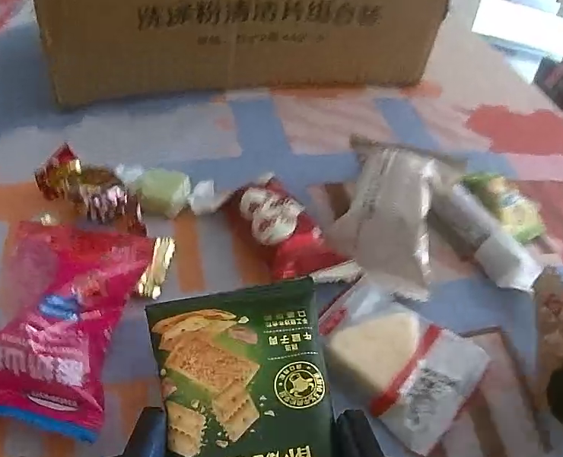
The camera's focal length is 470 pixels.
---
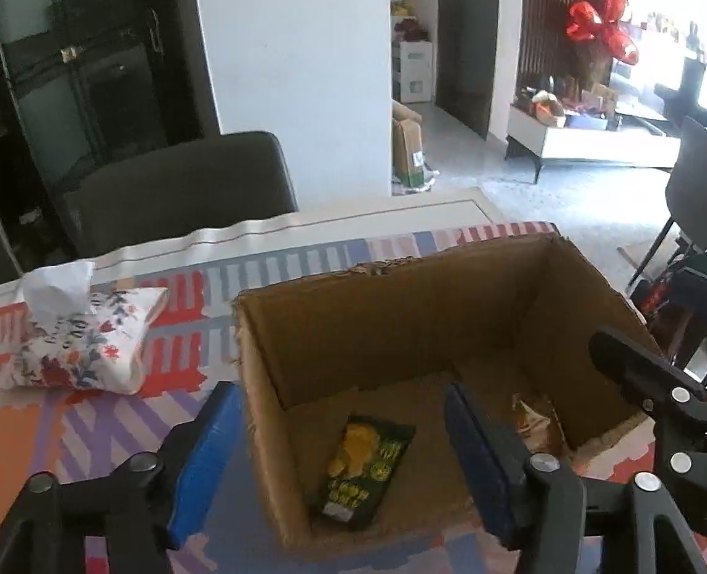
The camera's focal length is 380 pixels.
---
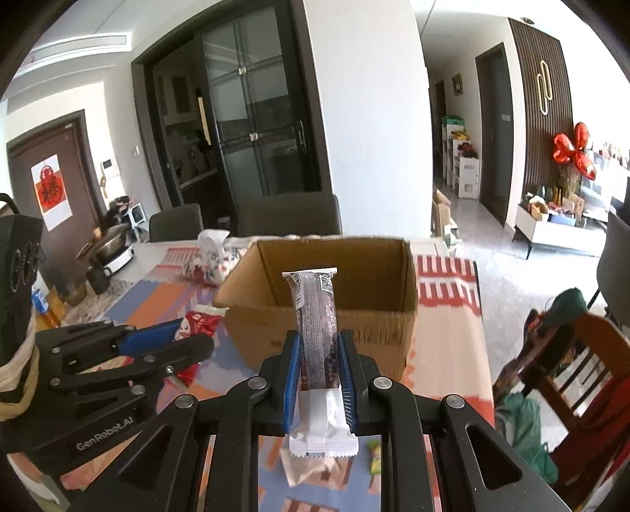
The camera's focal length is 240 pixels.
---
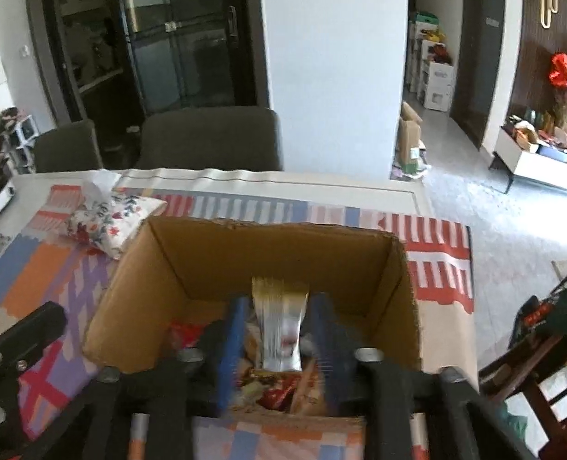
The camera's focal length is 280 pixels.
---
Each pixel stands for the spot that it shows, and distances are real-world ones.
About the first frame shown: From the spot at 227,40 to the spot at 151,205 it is 11.0 centimetres.
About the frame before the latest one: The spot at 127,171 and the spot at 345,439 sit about 263.7 centimetres from each other.
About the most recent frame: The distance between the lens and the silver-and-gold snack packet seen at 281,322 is 11.8 centimetres.
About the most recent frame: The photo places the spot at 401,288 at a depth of 20.4 centimetres.
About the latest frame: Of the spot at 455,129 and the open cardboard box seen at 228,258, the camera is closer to the open cardboard box seen at 228,258.
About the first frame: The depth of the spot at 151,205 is 19.0 centimetres.
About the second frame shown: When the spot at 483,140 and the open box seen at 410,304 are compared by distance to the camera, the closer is the open box seen at 410,304.
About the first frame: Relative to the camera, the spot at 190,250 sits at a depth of 18.2 centimetres.
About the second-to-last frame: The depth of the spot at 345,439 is 9.3 centimetres.
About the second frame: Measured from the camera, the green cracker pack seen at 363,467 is 26.7 centimetres away.
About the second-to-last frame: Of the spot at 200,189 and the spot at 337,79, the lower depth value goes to the spot at 337,79.
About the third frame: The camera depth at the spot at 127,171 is 165.4 centimetres.
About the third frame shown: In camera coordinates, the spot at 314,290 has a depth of 12.5 centimetres.
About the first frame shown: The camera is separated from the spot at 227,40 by 24.2 centimetres.
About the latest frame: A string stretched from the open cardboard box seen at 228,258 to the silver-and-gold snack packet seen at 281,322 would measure 16.2 centimetres.
